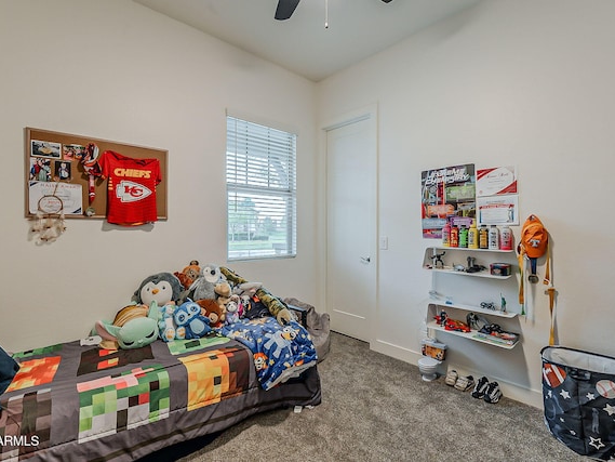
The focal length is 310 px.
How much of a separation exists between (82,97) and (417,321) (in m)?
3.27

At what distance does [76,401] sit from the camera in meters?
1.45

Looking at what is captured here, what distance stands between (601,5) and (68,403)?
3703mm

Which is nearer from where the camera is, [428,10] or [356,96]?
[428,10]

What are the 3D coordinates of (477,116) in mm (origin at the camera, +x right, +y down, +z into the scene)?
(1358, -917, 2473)

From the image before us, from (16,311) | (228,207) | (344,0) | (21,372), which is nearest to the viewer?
(21,372)

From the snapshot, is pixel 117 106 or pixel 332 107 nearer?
pixel 117 106

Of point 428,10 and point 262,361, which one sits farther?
point 428,10

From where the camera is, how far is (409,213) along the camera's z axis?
2912 millimetres

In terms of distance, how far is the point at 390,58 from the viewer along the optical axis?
120 inches

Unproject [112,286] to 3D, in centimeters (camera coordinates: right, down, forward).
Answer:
(-151, 43, 239)

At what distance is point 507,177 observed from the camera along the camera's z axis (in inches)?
90.8

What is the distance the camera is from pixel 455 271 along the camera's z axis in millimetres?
2451

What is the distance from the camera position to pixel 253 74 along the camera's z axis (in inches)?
127

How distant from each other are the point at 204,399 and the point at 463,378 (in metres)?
1.93

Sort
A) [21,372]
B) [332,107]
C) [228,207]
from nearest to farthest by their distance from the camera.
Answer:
[21,372], [228,207], [332,107]

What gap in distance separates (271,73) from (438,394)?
3.42 m

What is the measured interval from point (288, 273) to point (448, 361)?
71.4 inches

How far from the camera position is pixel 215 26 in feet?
9.06

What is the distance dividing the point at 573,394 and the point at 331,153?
3002 millimetres

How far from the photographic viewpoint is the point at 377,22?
267 cm

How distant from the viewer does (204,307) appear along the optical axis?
7.67 feet

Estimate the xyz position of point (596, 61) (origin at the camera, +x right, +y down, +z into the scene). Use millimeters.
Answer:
(1814, -1066, 1943)
